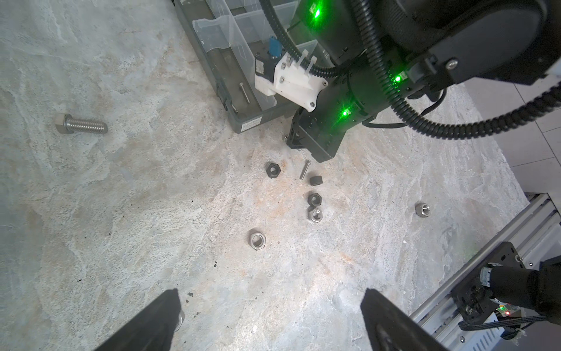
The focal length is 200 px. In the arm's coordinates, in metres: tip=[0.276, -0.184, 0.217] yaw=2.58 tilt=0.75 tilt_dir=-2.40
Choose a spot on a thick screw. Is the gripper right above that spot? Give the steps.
Thick screw: pixel (67, 125)
Where the gripper would land: (235, 258)
Gap right in the picture ≈ -0.220 m
Gap up in the picture ≈ 0.160 m
Picture right, in the arm's axes = (cos(yaw), sin(yaw)) = (cos(2.58), sin(2.58)) = (-0.846, 0.533)
Picture up, in the arm's axes = (-sin(yaw), cos(yaw)) = (-0.533, -0.846)
Move = gap right × picture right + gap up × picture up = -0.220 × (-0.846, 0.533) + 0.160 × (-0.533, -0.846) = (0.101, -0.253) m
New position = tip + move = (0.276, -0.184) + (0.101, -0.253) = (0.377, -0.437) m
Length of the move = √(0.101² + (-0.253)²) = 0.272 m
Lined up (within 0.02 m)? 0.272 ≥ 0.02, so no
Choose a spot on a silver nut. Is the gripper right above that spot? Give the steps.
Silver nut: pixel (314, 213)
Where the gripper would land: (235, 258)
Gap right in the picture ≈ 0.128 m
Gap up in the picture ≈ 0.064 m
Picture right, in the arm's axes = (cos(yaw), sin(yaw)) = (cos(2.58), sin(2.58)) = (-0.846, 0.533)
Picture up, in the arm's axes = (-sin(yaw), cos(yaw)) = (-0.533, -0.846)
Move = gap right × picture right + gap up × picture up = 0.128 × (-0.846, 0.533) + 0.064 × (-0.533, -0.846) = (-0.142, 0.014) m
New position = tip + move = (0.276, -0.184) + (-0.142, 0.014) = (0.134, -0.170) m
Length of the move = √((-0.142)² + 0.014²) = 0.143 m
Lined up (within 0.02 m)? 0.143 ≥ 0.02, so no
